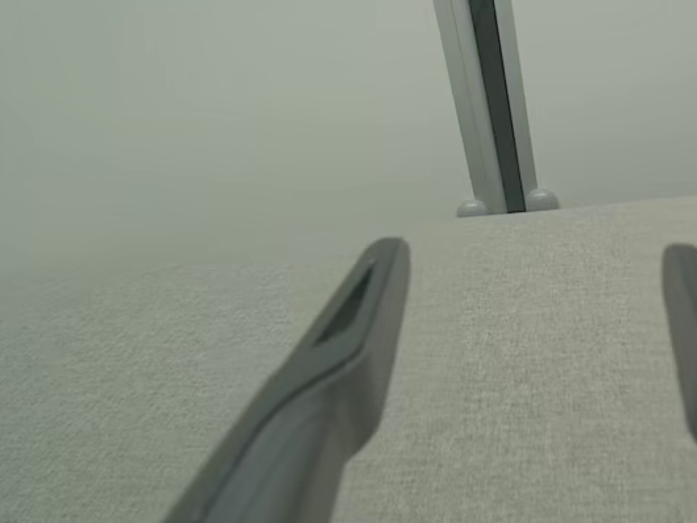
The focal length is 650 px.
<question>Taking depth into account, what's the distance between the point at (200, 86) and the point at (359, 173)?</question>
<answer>They're about 19.5 cm apart.</answer>
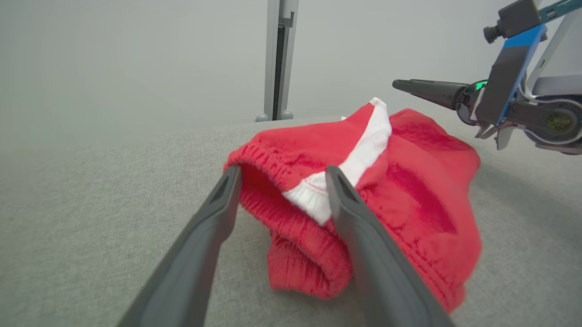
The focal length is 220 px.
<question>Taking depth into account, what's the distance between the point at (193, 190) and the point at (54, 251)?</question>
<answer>They're about 9.5 cm apart.</answer>
